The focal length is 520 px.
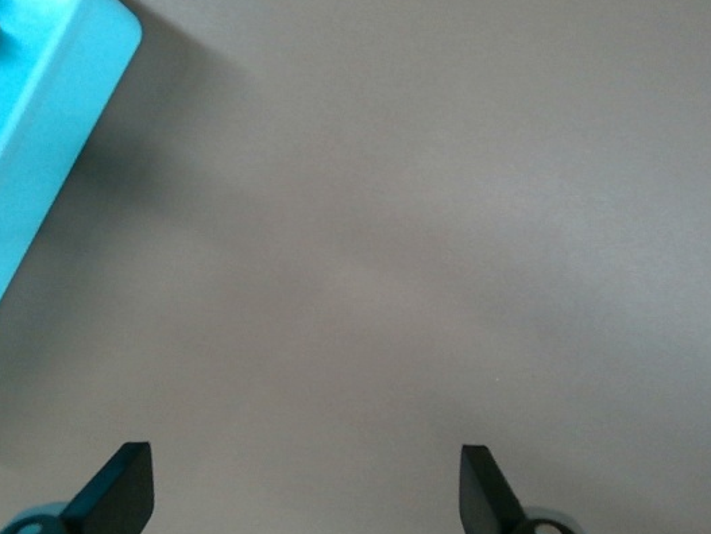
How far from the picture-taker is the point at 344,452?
37.7 centimetres

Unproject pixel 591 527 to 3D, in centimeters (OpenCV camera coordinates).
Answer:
(18.2, 20.2, 40.3)

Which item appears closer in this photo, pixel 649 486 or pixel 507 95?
pixel 507 95

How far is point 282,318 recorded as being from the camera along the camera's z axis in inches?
13.75

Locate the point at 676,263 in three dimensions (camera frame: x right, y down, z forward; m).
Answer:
(0.213, -0.002, 0.352)

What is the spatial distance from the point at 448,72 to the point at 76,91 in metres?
0.205

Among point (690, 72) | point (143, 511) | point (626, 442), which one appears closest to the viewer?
point (143, 511)

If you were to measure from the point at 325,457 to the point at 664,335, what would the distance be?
0.253 meters

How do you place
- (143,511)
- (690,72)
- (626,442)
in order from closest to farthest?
(143,511), (690,72), (626,442)

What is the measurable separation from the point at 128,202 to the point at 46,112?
9.2cm

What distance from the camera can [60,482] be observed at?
1.224ft

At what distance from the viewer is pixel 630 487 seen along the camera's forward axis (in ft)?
1.297

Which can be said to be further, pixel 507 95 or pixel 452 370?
pixel 452 370

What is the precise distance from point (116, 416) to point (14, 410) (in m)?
0.072

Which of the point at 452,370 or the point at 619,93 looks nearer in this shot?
the point at 619,93

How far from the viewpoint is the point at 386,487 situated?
386mm

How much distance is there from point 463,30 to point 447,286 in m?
0.157

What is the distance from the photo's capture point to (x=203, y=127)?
1.037 feet

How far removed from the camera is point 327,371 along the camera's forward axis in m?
0.360

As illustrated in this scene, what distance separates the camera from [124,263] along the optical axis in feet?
1.098

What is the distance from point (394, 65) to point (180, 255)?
0.585ft

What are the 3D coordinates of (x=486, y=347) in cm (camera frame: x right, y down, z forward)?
(8.9, 5.5, 36.1)

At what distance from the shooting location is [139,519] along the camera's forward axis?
0.141m
